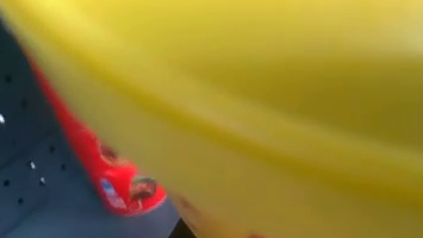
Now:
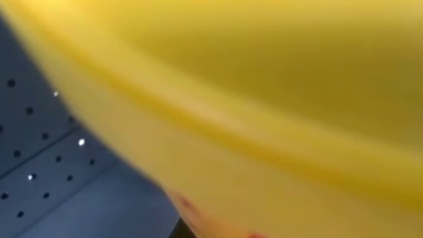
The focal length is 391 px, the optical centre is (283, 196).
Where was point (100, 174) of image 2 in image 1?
[76, 178]
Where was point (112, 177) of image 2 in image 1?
[88, 182]
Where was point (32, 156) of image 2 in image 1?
[6, 163]
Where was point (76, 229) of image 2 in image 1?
[53, 233]
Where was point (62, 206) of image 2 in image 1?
[39, 211]
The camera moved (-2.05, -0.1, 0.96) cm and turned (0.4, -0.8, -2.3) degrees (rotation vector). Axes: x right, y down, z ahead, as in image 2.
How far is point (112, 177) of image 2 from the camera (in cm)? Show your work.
Same point in image 1: (88, 182)
Lens distortion: small
Corrected for the turn = (88, 182) rotated by (-0.4, 0.8, 2.3) degrees = (95, 177)
Disparity in x = 95 - 112 = -17 px
Pixels from centre = 95 - 283 = -188 px
Depth = (focal length * move right - pixels from centre * move ahead) / disparity = (391 * (-2.05) - (-188) * 0.96) / (-17) = (-801.55 - (-180.48)) / (-17) = -621.07 / (-17) = 36.5 cm
